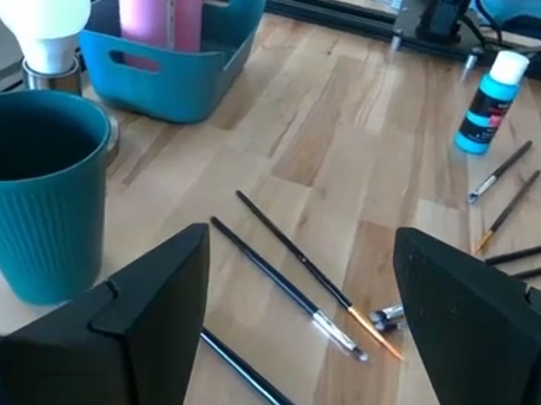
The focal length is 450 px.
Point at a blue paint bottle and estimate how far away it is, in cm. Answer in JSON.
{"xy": [499, 85], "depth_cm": 41.2}
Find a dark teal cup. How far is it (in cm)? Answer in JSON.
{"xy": [17, 145], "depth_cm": 25.8}
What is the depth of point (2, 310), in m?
0.259
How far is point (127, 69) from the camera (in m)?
0.395
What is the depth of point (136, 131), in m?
0.411
